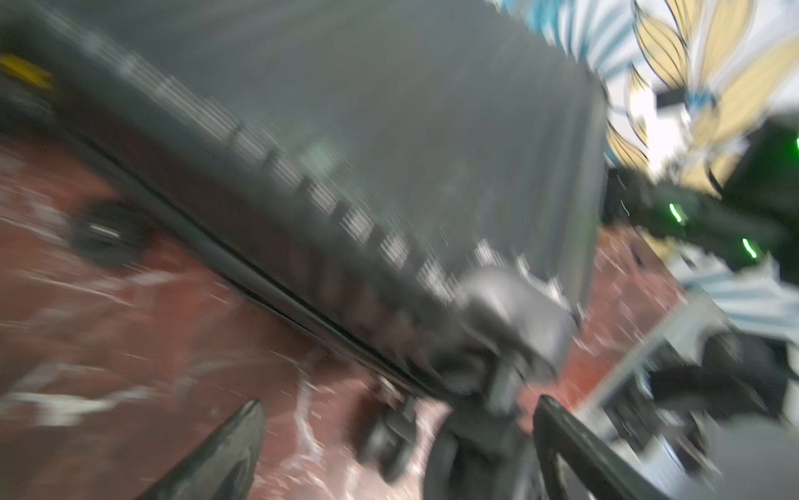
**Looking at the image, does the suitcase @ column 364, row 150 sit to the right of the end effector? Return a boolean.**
false

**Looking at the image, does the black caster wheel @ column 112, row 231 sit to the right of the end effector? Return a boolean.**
false

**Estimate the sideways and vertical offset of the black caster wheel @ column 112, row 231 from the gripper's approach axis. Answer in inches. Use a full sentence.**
Aligning the claw with the black caster wheel @ column 112, row 231 in gripper coordinates takes 12.0in left and 1.2in down.

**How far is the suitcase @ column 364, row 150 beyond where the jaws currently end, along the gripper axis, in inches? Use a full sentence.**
Along the gripper's pointing direction, the suitcase @ column 364, row 150 lies ahead of the fingertips by 3.1in.

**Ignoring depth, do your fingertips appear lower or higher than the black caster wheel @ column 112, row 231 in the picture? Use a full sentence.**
In the picture, the fingertips appear lower than the black caster wheel @ column 112, row 231.

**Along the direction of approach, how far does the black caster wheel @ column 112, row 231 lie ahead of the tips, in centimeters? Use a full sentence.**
Measured along the approach axis, the fingertips are short of the black caster wheel @ column 112, row 231 by 20.9cm.

